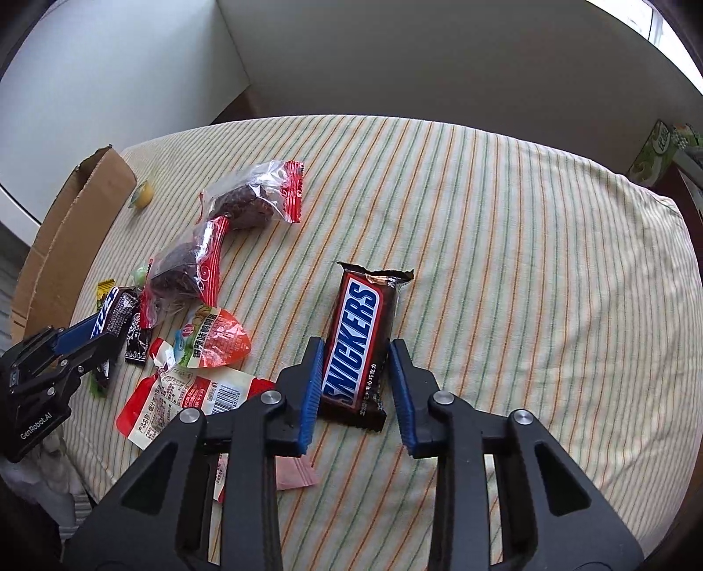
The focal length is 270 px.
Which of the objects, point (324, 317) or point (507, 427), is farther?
point (324, 317)

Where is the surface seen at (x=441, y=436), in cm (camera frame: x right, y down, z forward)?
(2.5, 4.5, 6.4)

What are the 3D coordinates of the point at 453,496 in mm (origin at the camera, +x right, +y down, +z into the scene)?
(21, 46, 40)

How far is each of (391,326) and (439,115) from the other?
632 millimetres

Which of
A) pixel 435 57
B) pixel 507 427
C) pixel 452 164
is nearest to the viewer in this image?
pixel 507 427

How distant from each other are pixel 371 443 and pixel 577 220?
0.620 ft

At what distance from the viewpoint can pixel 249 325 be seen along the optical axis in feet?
0.463

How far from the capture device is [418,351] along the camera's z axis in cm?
12.3

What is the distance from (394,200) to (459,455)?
14.3 centimetres

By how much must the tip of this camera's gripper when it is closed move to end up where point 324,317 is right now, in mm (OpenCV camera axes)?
(-16, -16, 8)

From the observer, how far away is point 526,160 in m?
0.163

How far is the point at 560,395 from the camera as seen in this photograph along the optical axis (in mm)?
98

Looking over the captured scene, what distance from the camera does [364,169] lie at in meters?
0.177

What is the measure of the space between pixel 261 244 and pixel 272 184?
38mm

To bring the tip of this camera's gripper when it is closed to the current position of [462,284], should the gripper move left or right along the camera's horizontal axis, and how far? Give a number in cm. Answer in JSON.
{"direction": "right", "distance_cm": 5.6}

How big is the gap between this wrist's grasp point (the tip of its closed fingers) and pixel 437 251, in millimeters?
70

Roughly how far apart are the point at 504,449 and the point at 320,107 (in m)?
0.773

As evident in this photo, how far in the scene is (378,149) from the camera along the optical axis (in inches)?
7.25

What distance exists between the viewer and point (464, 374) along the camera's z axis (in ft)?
0.376

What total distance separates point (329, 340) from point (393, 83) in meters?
0.631

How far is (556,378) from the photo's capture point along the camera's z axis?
0.103 metres

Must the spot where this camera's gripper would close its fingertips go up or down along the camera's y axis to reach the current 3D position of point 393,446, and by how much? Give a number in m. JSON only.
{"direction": "down", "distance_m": 0.040}

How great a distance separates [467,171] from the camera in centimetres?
16.5

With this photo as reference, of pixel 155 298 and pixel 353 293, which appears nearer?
pixel 353 293

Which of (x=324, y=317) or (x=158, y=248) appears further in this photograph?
(x=158, y=248)

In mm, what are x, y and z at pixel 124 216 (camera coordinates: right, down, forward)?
(-251, -68, 213)

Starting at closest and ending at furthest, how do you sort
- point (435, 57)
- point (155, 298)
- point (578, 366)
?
point (578, 366)
point (155, 298)
point (435, 57)
